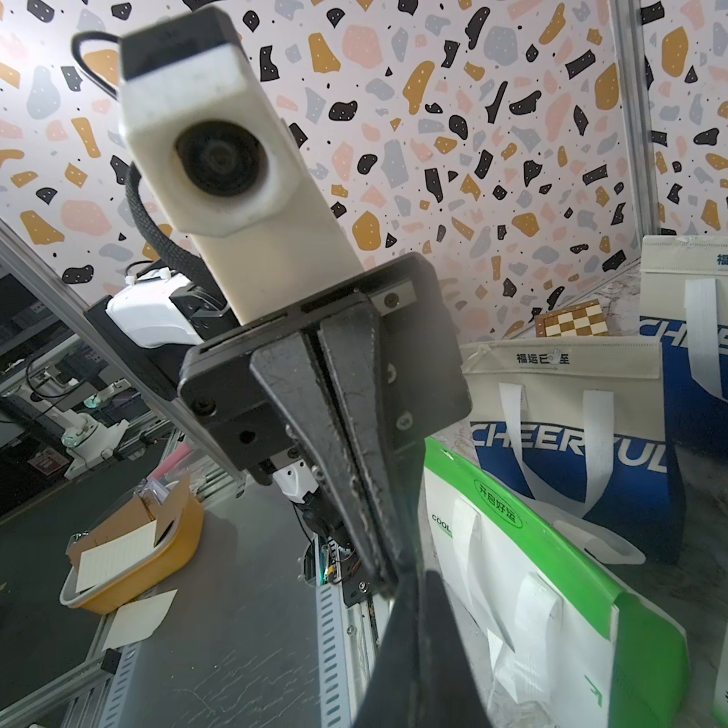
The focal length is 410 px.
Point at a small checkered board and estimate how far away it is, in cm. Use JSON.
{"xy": [581, 320], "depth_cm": 74.4}
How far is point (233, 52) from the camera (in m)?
0.092
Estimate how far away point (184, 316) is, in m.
0.313
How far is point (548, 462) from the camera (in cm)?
42.9
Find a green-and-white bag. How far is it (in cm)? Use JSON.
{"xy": [589, 653], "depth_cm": 23.9}
